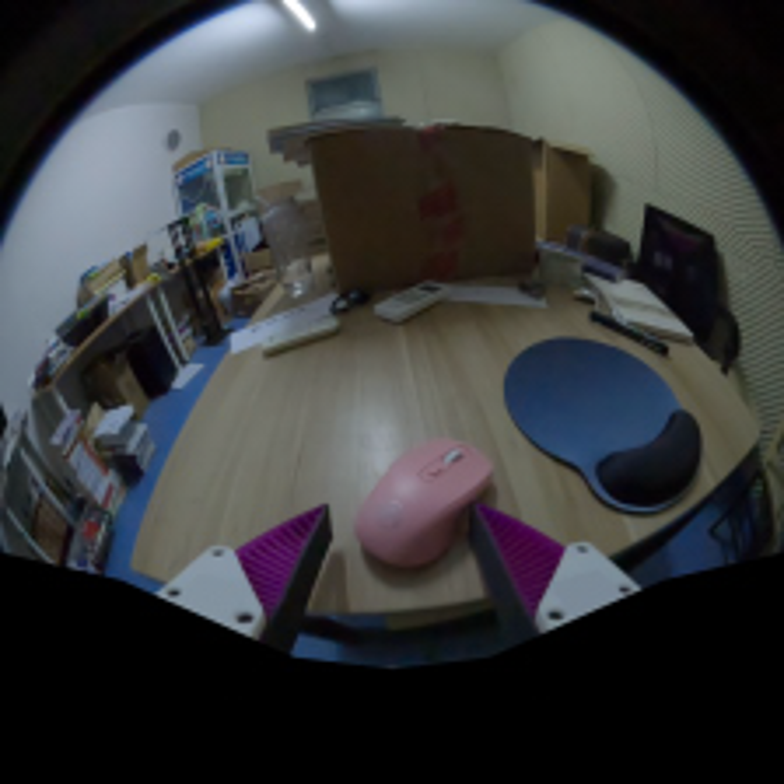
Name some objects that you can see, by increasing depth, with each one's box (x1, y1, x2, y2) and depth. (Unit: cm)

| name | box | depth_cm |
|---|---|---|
| pink computer mouse | [357, 438, 494, 567] | 16.6 |
| dark blue mouse pad | [504, 340, 700, 514] | 26.5 |
| white remote control | [262, 315, 340, 354] | 42.9 |
| white remote control | [374, 280, 448, 322] | 45.1 |
| cardboard box | [308, 126, 536, 290] | 45.6 |
| white paper sheet | [231, 294, 336, 354] | 48.7 |
| white paper sheet | [448, 284, 546, 308] | 48.9 |
| clear plastic bottle | [262, 200, 312, 298] | 51.8 |
| cardboard box | [532, 140, 592, 242] | 142.5 |
| cardboard box | [231, 273, 276, 318] | 243.0 |
| cardboard box | [245, 248, 273, 276] | 268.4 |

